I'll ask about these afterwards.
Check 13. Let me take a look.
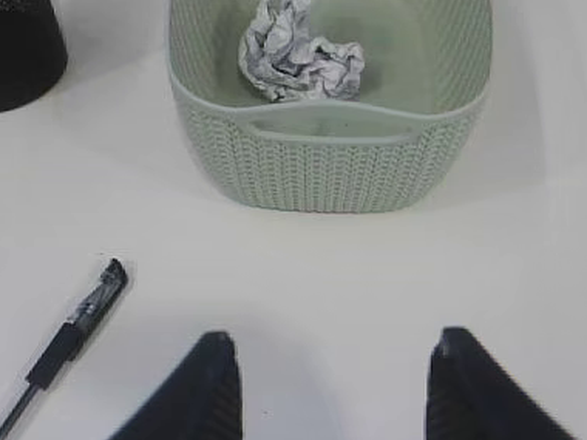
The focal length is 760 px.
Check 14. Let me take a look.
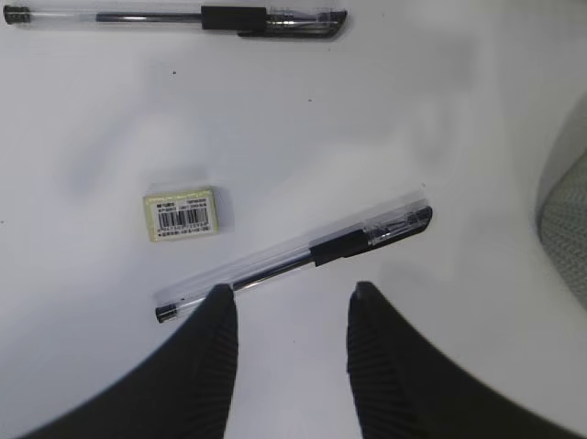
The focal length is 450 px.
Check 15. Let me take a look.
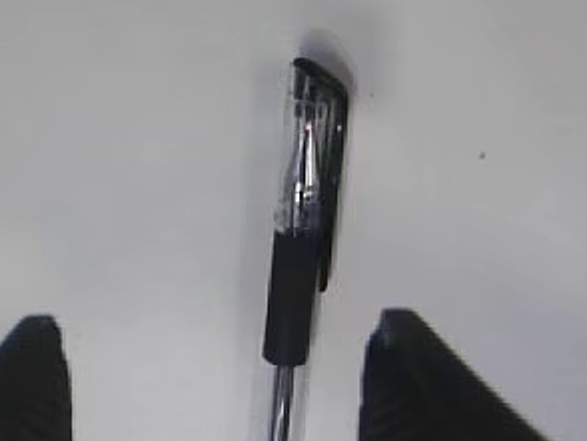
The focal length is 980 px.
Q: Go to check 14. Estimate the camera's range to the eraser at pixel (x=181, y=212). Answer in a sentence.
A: By my estimate, the eraser at pixel (x=181, y=212) is 21.2 centimeters from the camera.
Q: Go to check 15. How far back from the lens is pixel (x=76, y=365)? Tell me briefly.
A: Looking through the camera, pixel (x=76, y=365) is about 24.2 centimeters away.
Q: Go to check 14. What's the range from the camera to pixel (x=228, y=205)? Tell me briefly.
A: The z-distance from the camera to pixel (x=228, y=205) is 22.7 centimeters.
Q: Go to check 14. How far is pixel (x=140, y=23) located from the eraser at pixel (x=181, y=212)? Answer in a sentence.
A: The Euclidean distance from pixel (x=140, y=23) to the eraser at pixel (x=181, y=212) measures 8.9 centimeters.
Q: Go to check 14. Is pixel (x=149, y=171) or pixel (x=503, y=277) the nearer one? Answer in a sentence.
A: Looking at pixel (x=149, y=171) and pixel (x=503, y=277), what sits nearer the lens is pixel (x=149, y=171).
